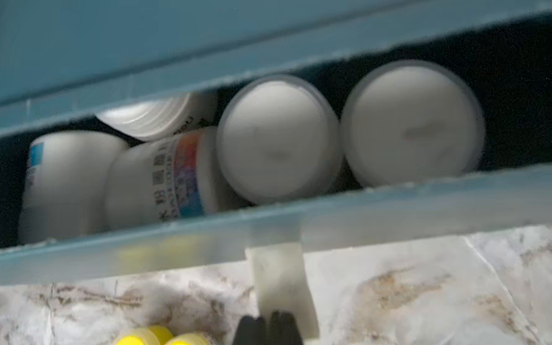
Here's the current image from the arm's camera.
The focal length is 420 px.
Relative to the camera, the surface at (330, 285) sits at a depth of 286 millimetres.
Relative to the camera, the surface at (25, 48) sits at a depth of 97 millimetres.
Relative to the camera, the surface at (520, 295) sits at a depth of 255 millimetres.
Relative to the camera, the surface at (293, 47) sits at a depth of 73 millimetres.
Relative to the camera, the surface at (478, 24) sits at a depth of 64 millimetres.
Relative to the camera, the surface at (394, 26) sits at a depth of 68 millimetres.
